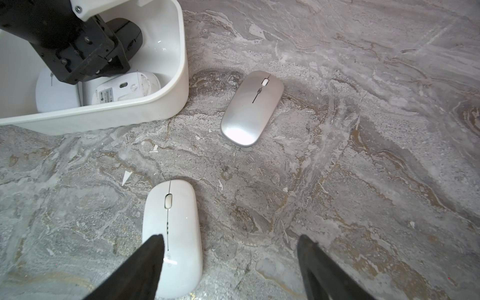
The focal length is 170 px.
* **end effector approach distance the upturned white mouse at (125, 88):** 16.8 centimeters
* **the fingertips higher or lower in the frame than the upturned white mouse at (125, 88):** lower
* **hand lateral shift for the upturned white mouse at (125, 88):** left by 14.1 centimeters
